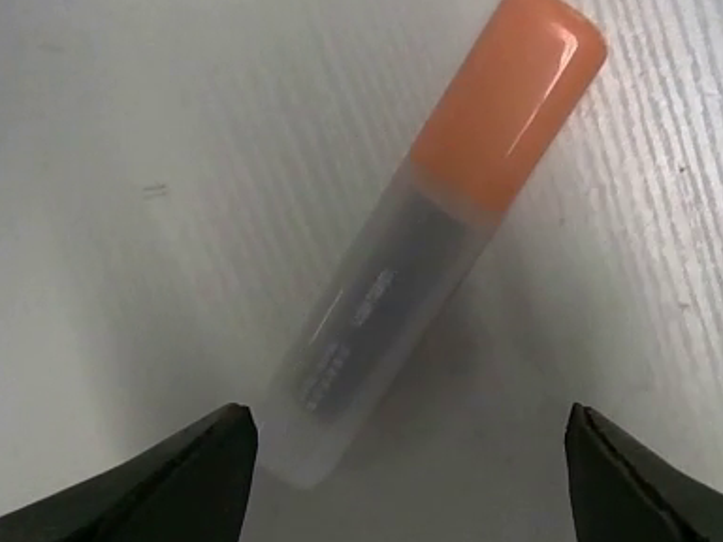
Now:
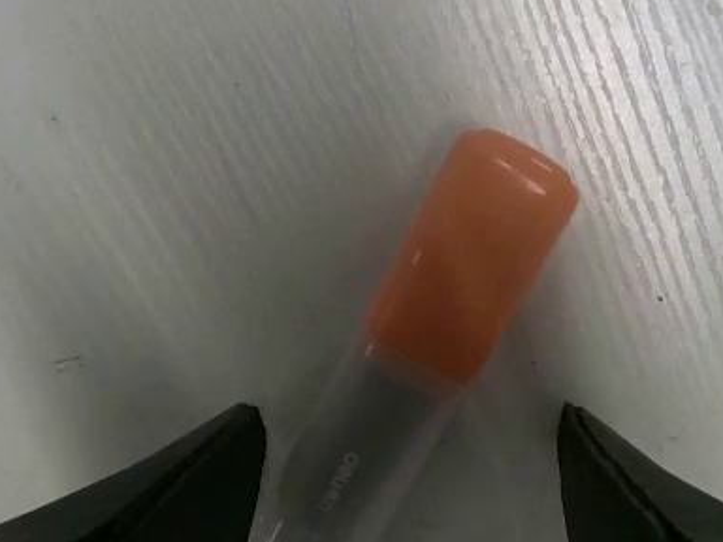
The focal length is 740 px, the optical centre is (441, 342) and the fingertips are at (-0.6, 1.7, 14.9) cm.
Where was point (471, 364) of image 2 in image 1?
[502, 196]
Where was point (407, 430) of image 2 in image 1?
[438, 255]
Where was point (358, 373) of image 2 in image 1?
[398, 197]
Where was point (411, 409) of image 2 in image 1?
[445, 237]
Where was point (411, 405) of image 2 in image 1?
[445, 234]
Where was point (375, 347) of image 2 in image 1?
[415, 170]
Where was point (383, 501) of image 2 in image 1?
[409, 327]
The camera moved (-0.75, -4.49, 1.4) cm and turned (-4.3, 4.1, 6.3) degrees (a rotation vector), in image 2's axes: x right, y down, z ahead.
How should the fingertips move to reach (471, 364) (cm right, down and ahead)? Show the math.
Same point in image 1: (502, 196)
Lens distortion: small
Corrected for the turn = (502, 196) rotated by (4.3, -4.1, -6.3) degrees = (430, 135)
Parallax in y = 135 − 364 = -229 px
Pixels from centre = 135 − 342 = -207 px
Depth = (focal length × move down − pixels from centre × move ahead) ÷ parallax = (740 × (-4.49) − (-207) × 1.4) ÷ (-229) = (-3322.6 − (-289.8)) ÷ (-229) = -3032.8 ÷ (-229) = 13.2 cm
Right of the camera = (x − centre x) × depth ÷ focal length = (471 − 441) × 13.2 ÷ 740 = 0.5 cm
Down from the camera = (y − centre y) × depth ÷ focal length = (364 − 342) × 13.2 ÷ 740 = 0.4 cm
From the fingertips = (right, down, depth) − fingertips = (0.5, 0.4, 13.2) − (-0.6, 1.7, 14.9) = (1.1, -1.3, -1.7) cm
Is that point where the fingertips would close? no
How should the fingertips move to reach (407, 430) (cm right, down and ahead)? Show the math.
Same point in image 1: (438, 255)
Lens distortion: small
Corrected for the turn = (438, 255) rotated by (4.3, -4.1, -6.3) degrees = (372, 202)
Parallax in y = 202 − 430 = -228 px
Pixels from centre = 202 − 342 = -140 px
Depth = (focal length × move down − pixels from centre × move ahead) ÷ parallax = (740 × (-4.49) − (-140) × 1.4) ÷ (-228) = (-3322.6 − (-196)) ÷ (-228) = -3126.6 ÷ (-228) = 13.7 cm
Right of the camera = (x − centre x) × depth ÷ focal length = (407 − 441) × 13.7 ÷ 740 = -0.6 cm
Down from the camera = (y − centre y) × depth ÷ focal length = (430 − 342) × 13.7 ÷ 740 = 1.6 cm
From the fingertips = (right, down, depth) − fingertips = (-0.6, 1.6, 13.7) − (-0.6, 1.7, 14.9) = (0.0, -0.1, -1.2) cm
Is that point where the fingertips would close? yes
